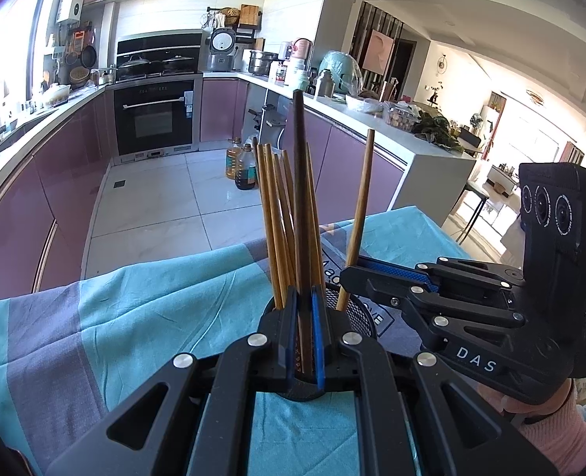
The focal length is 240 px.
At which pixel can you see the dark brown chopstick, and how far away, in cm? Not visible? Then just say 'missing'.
column 300, row 173, 11 centimeters
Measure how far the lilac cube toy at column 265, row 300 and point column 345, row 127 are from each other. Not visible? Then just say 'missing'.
missing
